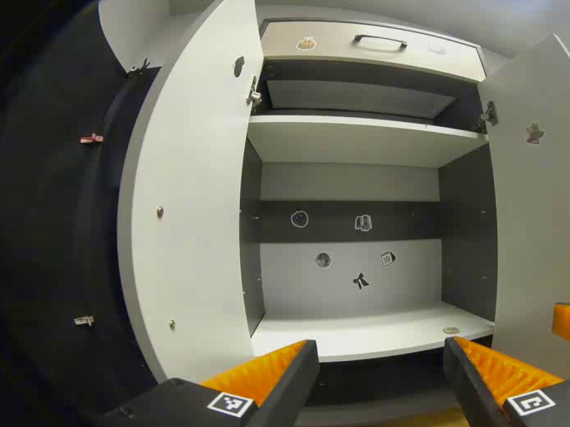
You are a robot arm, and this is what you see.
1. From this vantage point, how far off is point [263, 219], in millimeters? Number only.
710
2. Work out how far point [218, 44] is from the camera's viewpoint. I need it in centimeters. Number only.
23.5
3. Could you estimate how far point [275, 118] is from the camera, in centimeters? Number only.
45.3
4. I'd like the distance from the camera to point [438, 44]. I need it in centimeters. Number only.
41.7
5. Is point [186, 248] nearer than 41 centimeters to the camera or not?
yes
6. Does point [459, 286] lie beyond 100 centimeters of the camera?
no
